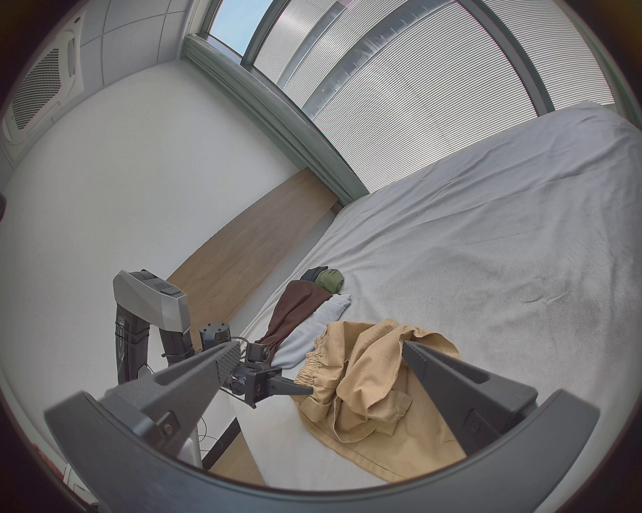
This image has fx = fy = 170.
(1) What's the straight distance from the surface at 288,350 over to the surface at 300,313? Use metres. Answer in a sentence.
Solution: My estimate is 0.122 metres.
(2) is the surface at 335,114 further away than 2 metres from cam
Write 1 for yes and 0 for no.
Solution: 0
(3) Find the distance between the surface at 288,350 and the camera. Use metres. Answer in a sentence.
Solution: The surface at 288,350 sits about 0.450 metres away.
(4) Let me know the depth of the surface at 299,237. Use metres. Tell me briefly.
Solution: Roughly 1.174 metres.
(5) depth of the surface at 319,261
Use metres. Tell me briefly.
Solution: About 0.860 metres.
